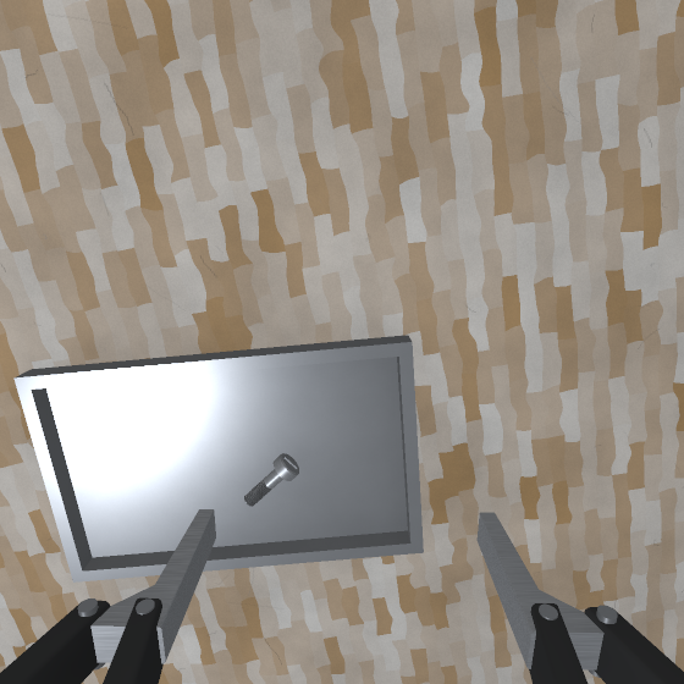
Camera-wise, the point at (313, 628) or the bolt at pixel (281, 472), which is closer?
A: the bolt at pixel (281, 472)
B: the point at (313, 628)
A
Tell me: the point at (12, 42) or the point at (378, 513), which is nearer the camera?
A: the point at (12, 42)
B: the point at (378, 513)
A
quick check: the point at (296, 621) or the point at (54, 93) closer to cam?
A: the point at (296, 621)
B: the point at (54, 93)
B
